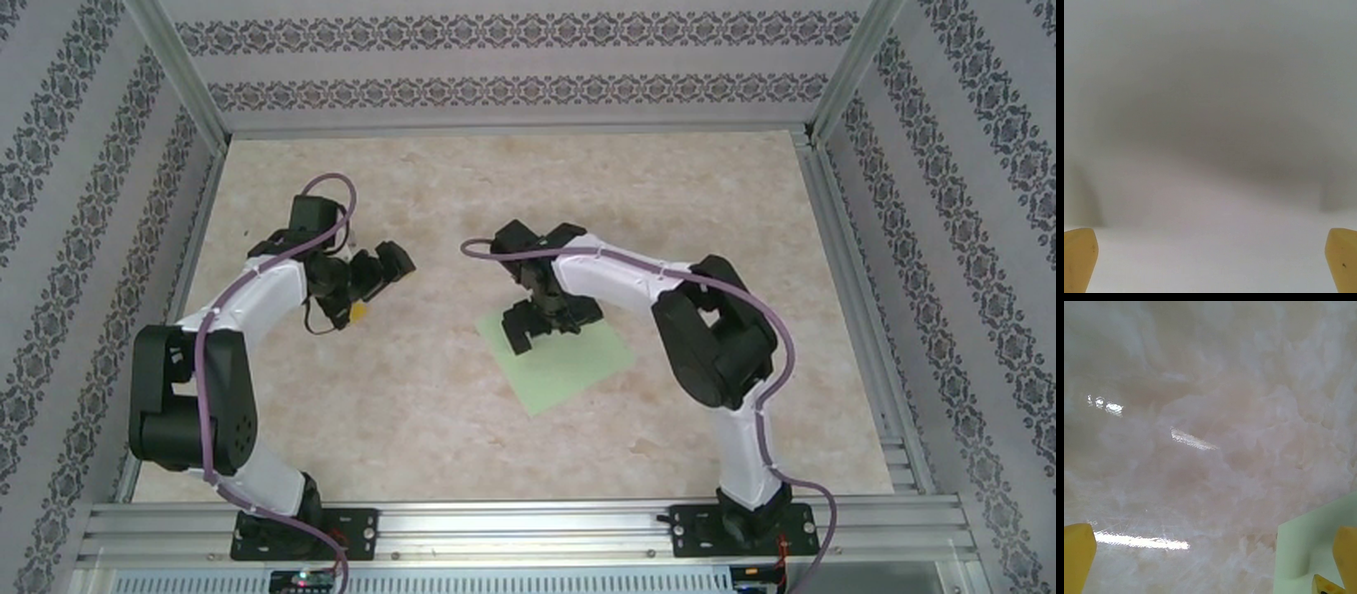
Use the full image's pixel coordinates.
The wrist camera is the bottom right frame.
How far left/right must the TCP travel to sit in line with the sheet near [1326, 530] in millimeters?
Right 127 mm

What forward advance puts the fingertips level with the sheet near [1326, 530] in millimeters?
Approx. 135 mm

